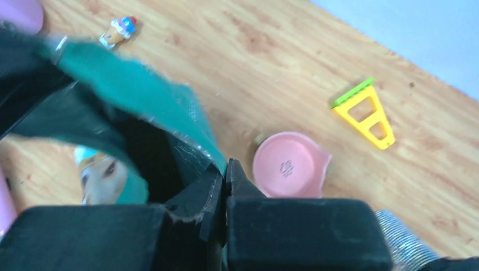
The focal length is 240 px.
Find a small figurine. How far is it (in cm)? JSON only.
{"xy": [122, 28], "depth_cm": 46.3}
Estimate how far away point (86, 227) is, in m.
0.032
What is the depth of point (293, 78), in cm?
50.2
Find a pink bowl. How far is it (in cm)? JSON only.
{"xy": [290, 161], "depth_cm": 45.2}
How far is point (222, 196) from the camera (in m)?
0.091
